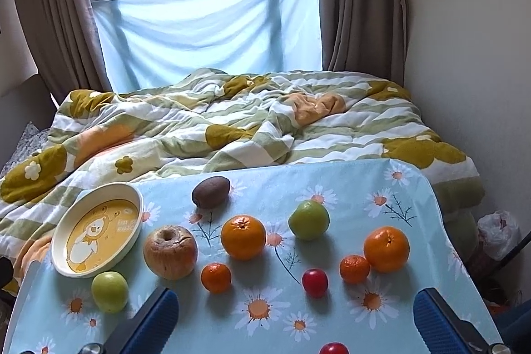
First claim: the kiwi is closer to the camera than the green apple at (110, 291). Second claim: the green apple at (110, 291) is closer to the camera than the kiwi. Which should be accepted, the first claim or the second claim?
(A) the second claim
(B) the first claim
(A)
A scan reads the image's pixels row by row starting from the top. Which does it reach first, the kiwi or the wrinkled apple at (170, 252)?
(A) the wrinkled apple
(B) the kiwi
(B)
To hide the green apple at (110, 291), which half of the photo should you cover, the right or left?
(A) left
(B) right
(A)
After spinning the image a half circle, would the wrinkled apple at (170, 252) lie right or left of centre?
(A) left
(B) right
(B)
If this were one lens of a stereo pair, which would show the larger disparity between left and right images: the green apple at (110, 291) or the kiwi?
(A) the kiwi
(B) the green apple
(B)
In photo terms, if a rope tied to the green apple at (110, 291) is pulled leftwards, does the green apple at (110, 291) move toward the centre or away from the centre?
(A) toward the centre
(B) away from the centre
(B)
